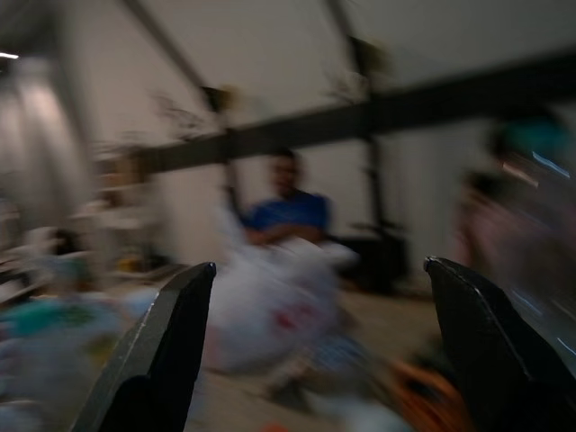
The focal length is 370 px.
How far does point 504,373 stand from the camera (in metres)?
0.070

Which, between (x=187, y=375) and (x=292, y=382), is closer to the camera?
(x=187, y=375)

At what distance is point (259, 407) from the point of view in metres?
0.424

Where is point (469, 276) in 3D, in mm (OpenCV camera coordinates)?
(44, 16, 89)

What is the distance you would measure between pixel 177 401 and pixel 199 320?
0.021 m

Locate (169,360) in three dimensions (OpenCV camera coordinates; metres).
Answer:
(-0.024, 0.030, 0.072)

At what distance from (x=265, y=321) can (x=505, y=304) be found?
45.6 centimetres

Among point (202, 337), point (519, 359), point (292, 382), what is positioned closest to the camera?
point (519, 359)

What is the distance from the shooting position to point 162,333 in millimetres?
72

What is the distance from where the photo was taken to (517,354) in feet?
0.220

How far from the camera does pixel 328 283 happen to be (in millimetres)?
557

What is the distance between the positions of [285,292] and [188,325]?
1.476 ft

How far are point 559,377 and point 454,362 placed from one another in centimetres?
3.0

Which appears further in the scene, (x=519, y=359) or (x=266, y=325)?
(x=266, y=325)

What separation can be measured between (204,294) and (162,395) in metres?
0.032

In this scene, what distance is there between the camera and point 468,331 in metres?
0.084

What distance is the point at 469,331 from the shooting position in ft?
0.275

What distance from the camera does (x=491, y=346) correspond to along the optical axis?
0.074 meters

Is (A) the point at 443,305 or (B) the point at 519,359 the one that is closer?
(B) the point at 519,359

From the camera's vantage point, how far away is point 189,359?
84 mm

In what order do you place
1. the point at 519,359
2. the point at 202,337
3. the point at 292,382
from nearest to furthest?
the point at 519,359 < the point at 202,337 < the point at 292,382

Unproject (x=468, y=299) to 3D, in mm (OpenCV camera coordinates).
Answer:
(42, 21, 85)
